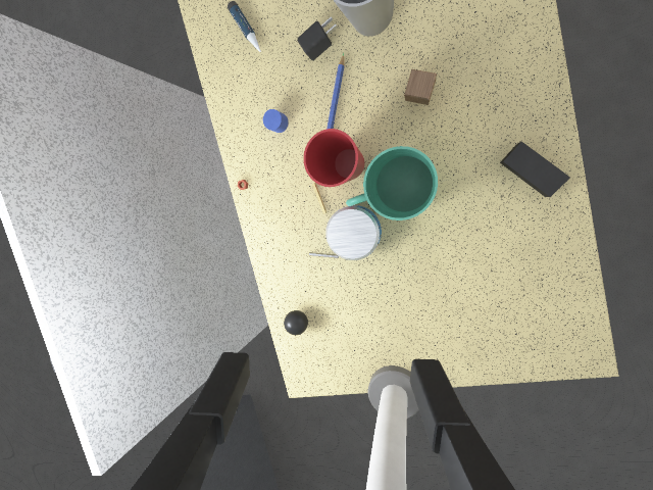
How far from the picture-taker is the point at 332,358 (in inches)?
23.30

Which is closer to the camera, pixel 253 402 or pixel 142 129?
pixel 142 129

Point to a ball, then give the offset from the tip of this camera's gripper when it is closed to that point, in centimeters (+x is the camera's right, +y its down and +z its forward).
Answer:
(296, 323), offset (-5.2, 8.3, 42.3)

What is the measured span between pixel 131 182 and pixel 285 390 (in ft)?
4.105

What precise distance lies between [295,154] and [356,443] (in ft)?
4.931

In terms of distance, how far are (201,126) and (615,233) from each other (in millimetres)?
1436

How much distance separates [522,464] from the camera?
135.5 centimetres

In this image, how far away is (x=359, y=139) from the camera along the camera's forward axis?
513 millimetres

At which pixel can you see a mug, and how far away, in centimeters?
[399, 184], 50.4 centimeters

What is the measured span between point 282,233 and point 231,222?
0.561m

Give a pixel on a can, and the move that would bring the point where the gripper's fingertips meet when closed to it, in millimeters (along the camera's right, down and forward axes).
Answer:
(353, 233), offset (40, -67, 374)

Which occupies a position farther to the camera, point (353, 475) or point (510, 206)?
point (353, 475)

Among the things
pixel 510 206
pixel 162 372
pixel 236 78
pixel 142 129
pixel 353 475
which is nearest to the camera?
pixel 510 206

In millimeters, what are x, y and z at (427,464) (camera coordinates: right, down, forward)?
(453, 990, 1475)

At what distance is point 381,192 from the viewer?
1.685 feet

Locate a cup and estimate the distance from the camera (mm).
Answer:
(333,158), 513 mm

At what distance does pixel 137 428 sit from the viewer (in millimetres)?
638

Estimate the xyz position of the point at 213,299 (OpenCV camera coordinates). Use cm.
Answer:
(-31.8, 15.4, 92.3)

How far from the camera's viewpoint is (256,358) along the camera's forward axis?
5.361 feet

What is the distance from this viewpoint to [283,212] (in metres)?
0.570

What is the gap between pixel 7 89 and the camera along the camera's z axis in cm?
54.8

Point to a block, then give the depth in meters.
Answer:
(419, 87), 0.446 meters
